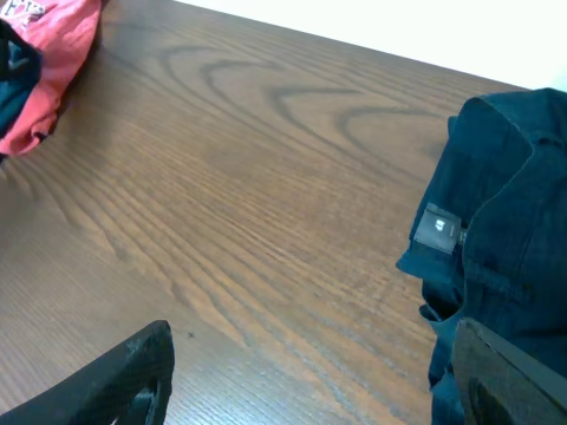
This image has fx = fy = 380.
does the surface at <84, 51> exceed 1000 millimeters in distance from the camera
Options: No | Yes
No
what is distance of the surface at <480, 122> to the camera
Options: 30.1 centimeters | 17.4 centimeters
30.1 centimeters
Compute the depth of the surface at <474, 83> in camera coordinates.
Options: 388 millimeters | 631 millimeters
388 millimeters
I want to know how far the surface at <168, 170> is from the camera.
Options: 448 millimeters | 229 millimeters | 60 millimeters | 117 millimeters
448 millimeters
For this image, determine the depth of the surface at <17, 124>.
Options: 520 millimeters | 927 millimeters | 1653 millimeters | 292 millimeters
520 millimeters
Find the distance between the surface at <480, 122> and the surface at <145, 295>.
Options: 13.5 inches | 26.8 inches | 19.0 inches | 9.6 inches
13.5 inches
